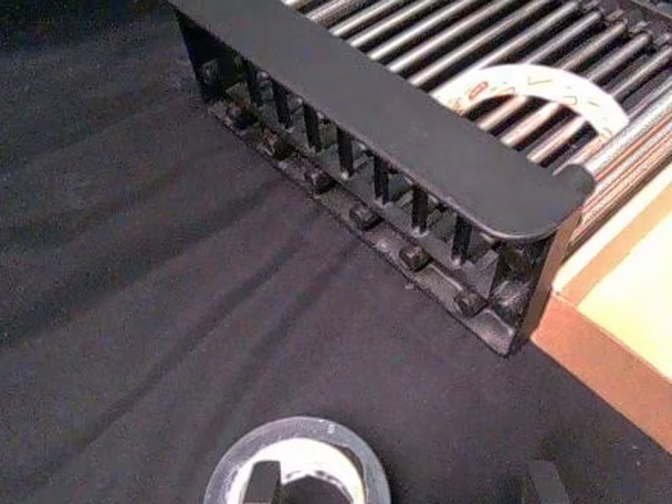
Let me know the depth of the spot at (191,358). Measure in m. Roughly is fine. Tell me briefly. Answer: Looks like 0.25m.
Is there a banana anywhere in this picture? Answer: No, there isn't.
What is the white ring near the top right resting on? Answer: The white ring is resting on a row of shiny metal bars held in a black frame.
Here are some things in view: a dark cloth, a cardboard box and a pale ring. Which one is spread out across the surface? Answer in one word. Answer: Cloth
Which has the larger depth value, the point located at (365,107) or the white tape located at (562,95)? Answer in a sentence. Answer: The white tape is more distant.
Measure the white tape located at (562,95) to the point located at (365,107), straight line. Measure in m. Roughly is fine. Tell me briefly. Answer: Roughly 0.15m in a straight line.
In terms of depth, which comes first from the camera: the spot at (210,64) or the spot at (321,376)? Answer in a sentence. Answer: The spot at (321,376) is in front.
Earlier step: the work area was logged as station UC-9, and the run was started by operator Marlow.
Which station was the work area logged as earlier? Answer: Station UC-9
